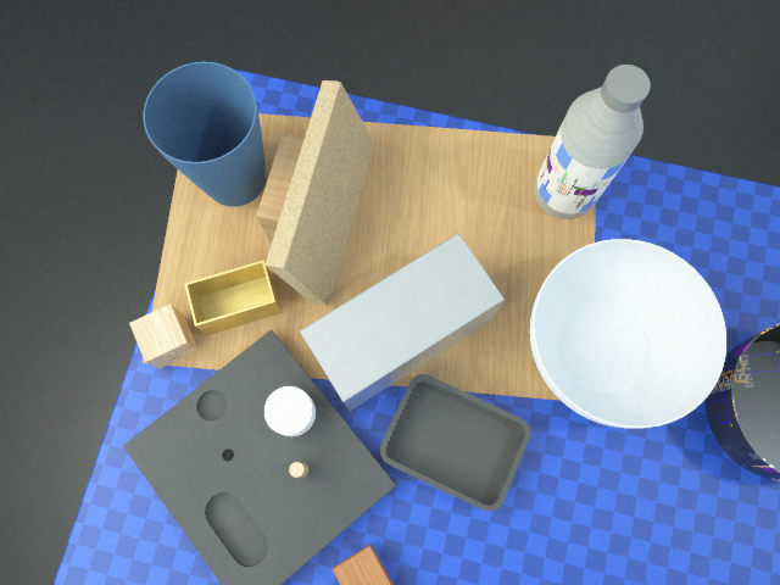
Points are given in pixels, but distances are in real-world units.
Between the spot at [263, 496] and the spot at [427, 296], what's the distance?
211mm.
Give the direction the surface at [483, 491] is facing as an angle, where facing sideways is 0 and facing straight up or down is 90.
90 degrees.
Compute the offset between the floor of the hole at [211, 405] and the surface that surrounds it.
7mm.
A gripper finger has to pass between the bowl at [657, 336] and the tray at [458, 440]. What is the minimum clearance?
35mm.
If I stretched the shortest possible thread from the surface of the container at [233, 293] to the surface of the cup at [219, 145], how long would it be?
66mm.
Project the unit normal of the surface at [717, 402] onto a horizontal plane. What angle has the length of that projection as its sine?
85 degrees.
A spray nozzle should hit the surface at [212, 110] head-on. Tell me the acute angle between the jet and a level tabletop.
7 degrees.
